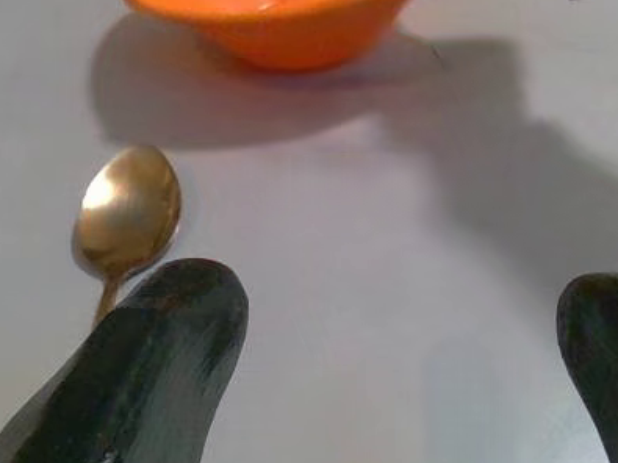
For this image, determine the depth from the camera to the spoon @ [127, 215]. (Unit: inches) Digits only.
10.0
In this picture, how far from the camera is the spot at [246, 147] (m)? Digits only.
0.303
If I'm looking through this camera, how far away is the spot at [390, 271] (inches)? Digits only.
9.4
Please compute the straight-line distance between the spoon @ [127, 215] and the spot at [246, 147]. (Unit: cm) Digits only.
7.2
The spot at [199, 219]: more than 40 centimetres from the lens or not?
No.
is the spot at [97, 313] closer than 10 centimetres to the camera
No.
